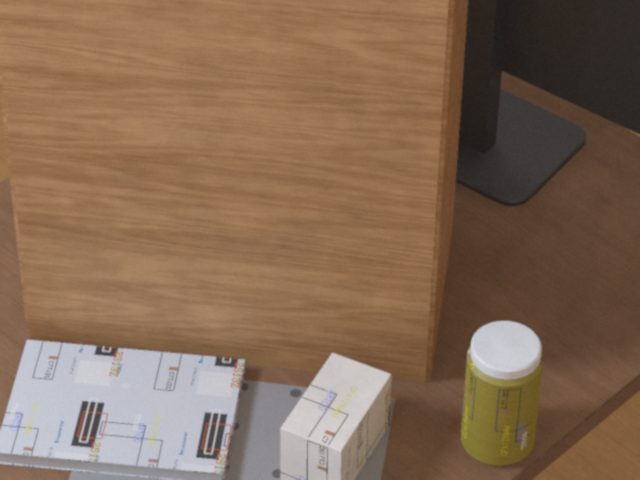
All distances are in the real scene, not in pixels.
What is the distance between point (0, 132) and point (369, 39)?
211.4cm

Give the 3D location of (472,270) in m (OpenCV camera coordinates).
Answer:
(0.173, 0.035, 2.581)

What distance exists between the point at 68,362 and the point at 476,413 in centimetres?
44.9

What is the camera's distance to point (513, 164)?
8.852 feet

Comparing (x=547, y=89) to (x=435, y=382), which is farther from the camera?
(x=547, y=89)

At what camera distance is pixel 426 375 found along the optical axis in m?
2.451

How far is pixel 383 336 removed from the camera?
7.919 feet

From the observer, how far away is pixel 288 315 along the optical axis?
7.915 ft

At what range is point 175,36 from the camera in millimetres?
2173

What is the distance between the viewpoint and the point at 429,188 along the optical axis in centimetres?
226.0

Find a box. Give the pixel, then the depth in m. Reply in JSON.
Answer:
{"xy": [336, 422], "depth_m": 2.303}

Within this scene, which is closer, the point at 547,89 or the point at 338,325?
the point at 338,325

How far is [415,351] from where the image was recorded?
2423mm

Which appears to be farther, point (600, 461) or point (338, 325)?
point (600, 461)

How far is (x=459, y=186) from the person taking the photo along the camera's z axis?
8.806 feet

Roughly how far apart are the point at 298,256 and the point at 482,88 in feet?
1.356

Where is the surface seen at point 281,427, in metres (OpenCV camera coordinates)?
(-0.039, 0.189, 2.298)

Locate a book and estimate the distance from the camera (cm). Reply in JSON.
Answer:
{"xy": [122, 411], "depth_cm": 239.5}

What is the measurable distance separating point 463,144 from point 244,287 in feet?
1.465
